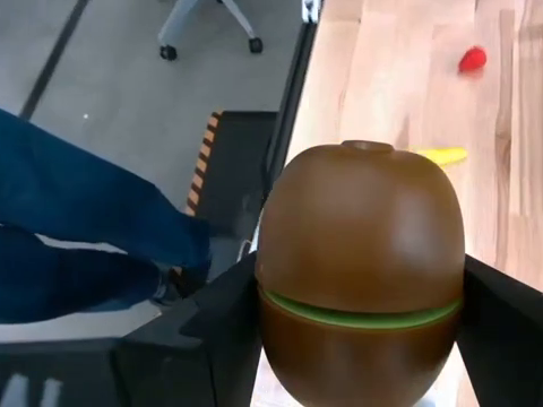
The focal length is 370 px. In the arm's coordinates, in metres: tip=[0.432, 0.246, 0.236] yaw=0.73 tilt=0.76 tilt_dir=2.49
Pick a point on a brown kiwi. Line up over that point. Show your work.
Brown kiwi: at (358, 271)
Going straight down, the gripper lands at: (360, 266)
Gap right in the picture ≈ 0.002 m
Gap up in the picture ≈ -0.008 m
Picture right, in the arm's axes = (cos(yaw), sin(yaw)) = (cos(0.73), sin(0.73)) = (0.745, 0.667)
Picture up, in the arm's axes = (-sin(yaw), cos(yaw)) = (-0.667, 0.745)
Move = gap right × picture right + gap up × picture up = 0.002 × (0.745, 0.667) + (-0.008) × (-0.667, 0.745) = (0.007, -0.005) m
Target = tip + move = (0.432, 0.246) + (0.007, -0.005) = (0.439, 0.241) m
Length of the move = √(0.007² + (-0.005)²) = 0.009 m
Lined up before the move (within 0.02 m)? 0.009 < 0.02, so yes
